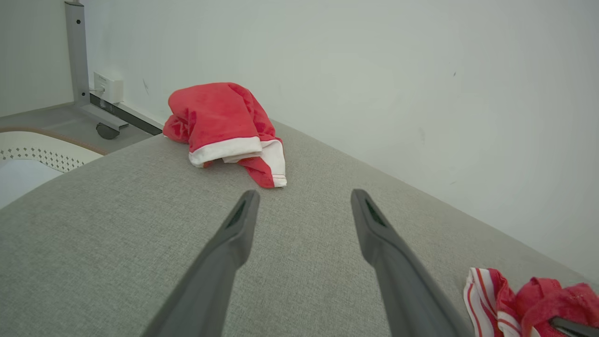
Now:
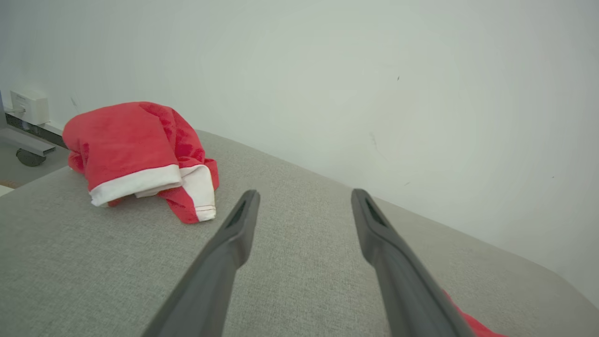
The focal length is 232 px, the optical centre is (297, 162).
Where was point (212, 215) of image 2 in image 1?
[284, 183]
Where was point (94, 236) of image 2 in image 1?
[194, 188]
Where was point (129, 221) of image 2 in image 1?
[219, 180]
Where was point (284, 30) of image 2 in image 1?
[343, 23]
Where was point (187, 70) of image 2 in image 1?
[248, 60]
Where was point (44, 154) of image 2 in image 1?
[119, 129]
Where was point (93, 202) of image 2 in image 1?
[193, 161]
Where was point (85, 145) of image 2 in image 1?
[193, 113]
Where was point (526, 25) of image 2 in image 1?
out of view
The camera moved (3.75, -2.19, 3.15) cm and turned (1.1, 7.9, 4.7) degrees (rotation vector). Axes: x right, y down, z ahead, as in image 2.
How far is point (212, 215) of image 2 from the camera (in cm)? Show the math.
Same point in image 1: (284, 183)
Lens distortion: small
Without the rotation = (284, 183) rotated by (-1.1, -7.9, -4.7) degrees = (253, 190)
Parallax in x = 253 − 212 = 41 px
Pixels from centre = 253 − 297 = -44 px
Depth = (focal length × move right − pixels from centre × move ahead) ÷ parallax = (232 × 3.75 − (-44) × 3.15) ÷ 41 = (870 − (-138.6)) ÷ 41 = 1008.6 ÷ 41 = 24.6 cm
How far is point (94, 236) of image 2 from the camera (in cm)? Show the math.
Same point in image 1: (194, 188)
Lens distortion: too large to triangulate
Depth by eye ≈ 19.4 cm
